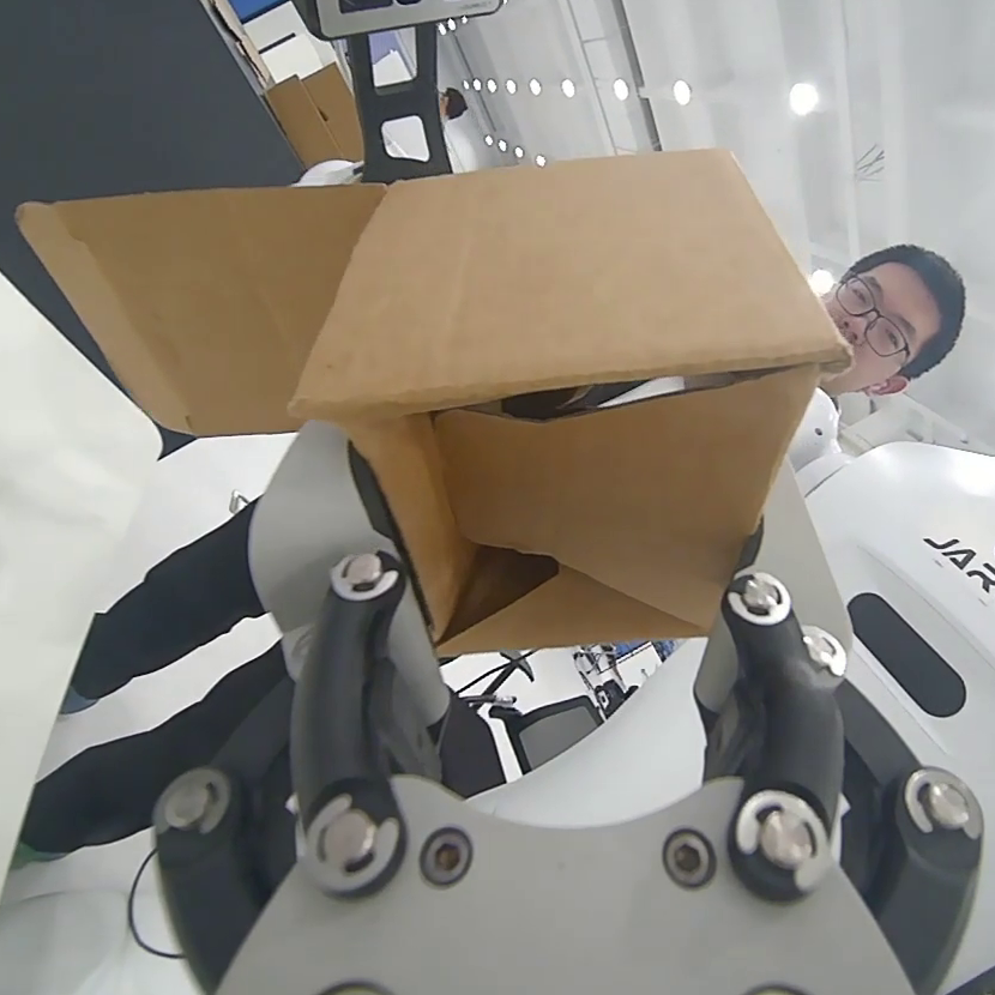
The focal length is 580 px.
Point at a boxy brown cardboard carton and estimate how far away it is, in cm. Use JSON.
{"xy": [387, 314], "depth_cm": 9.0}
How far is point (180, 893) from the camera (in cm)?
6.2
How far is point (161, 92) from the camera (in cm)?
81.9
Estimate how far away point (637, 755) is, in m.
0.339
